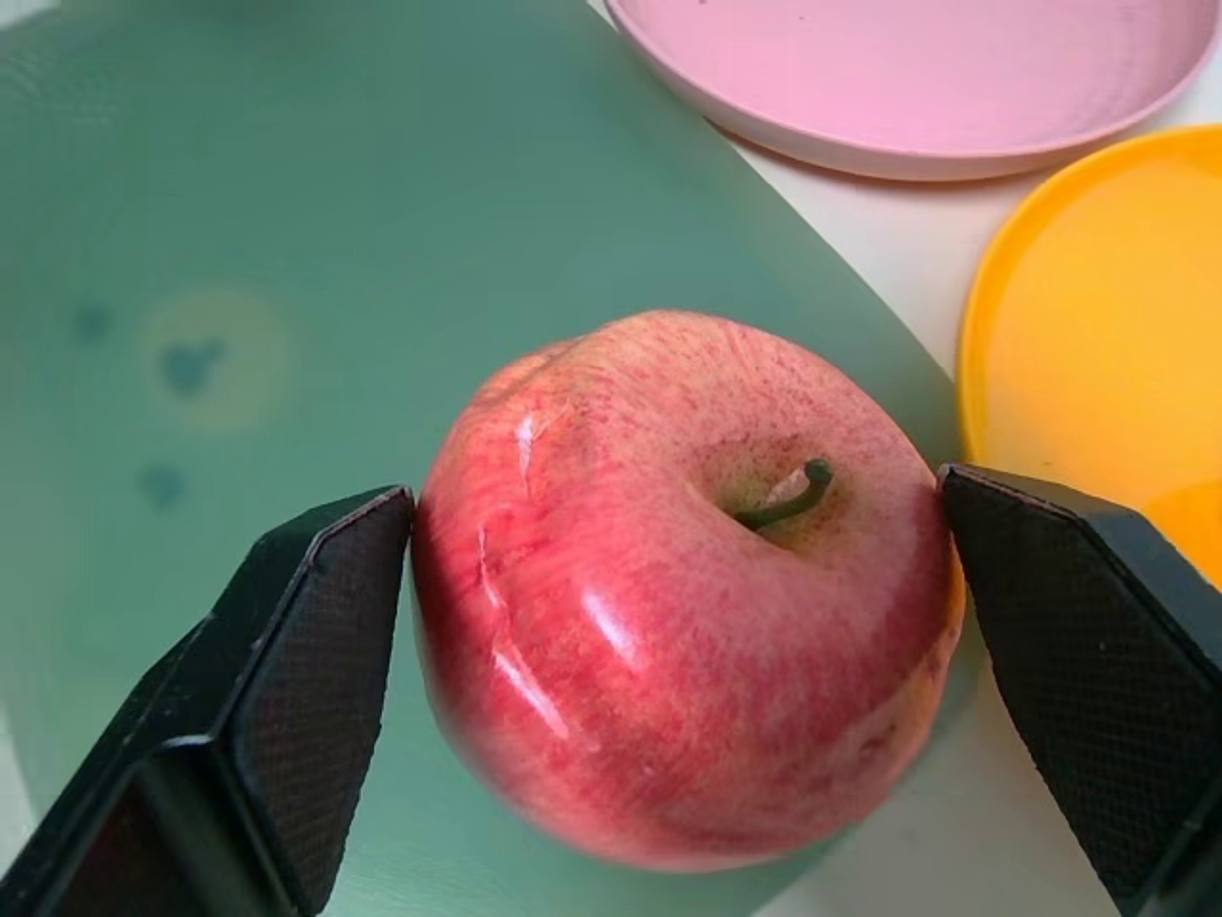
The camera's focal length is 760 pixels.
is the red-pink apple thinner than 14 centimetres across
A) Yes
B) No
A
